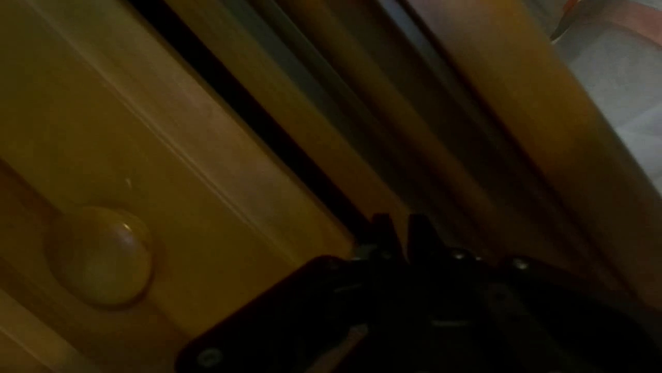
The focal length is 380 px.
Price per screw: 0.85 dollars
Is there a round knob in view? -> Yes, on the left
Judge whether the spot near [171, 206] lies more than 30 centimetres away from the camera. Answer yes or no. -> No
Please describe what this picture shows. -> A dark gripper is close to a piece of brown wooden furniture with a round knob, and a pale surface shows in the top right corner.
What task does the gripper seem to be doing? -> Opening or closing wooden furniture
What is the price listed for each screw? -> Each screw is listed at 0.85 dollars.
